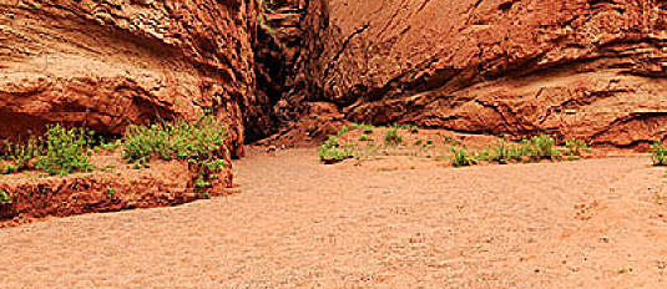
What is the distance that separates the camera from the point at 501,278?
3254mm

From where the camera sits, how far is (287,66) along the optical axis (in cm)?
2209

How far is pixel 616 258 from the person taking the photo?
11.2 ft

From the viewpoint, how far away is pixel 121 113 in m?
7.77

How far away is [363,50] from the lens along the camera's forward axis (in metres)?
15.9

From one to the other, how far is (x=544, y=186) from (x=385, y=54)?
9.37 meters

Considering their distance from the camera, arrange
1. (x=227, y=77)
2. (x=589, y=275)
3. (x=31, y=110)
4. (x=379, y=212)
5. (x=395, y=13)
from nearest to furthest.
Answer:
(x=589, y=275) < (x=379, y=212) < (x=31, y=110) < (x=227, y=77) < (x=395, y=13)

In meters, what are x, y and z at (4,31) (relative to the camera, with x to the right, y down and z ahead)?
(-4.39, -1.50, 6.25)

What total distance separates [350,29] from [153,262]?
1356cm

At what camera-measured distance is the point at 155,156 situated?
707cm

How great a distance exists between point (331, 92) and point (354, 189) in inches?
424

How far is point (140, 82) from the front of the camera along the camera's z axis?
26.3 feet

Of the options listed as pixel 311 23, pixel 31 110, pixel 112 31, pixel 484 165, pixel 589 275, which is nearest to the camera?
pixel 589 275

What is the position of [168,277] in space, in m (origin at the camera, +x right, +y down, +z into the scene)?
(-1.29, 1.04, 3.67)

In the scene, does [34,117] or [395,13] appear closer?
[34,117]

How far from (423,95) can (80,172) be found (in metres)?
9.92

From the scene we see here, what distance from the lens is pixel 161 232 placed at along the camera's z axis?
16.4 ft

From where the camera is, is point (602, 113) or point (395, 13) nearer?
point (602, 113)

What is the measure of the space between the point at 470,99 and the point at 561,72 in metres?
2.20

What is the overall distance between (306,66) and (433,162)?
11.5m

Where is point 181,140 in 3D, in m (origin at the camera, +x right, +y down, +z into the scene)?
(-2.32, -0.07, 7.22)

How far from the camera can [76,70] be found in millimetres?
6987
